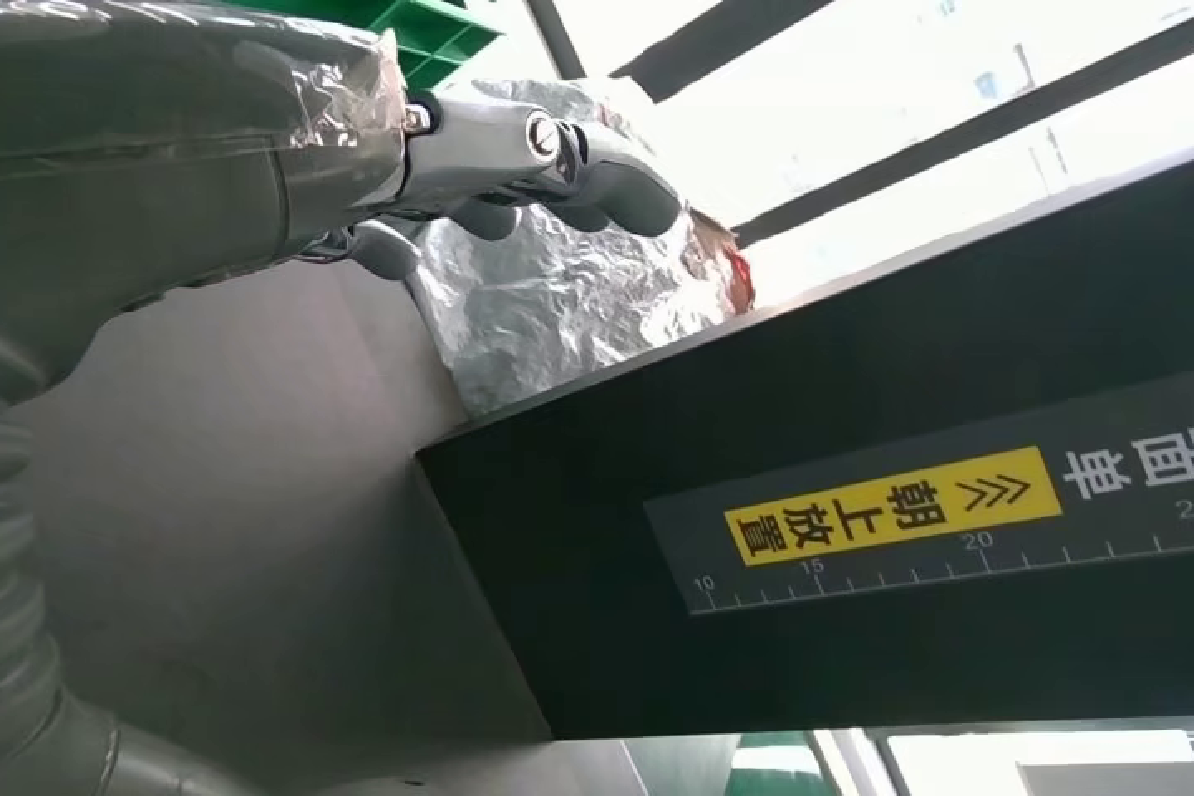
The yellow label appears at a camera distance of 0.21 meters.
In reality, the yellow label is 0.02 meters wide.
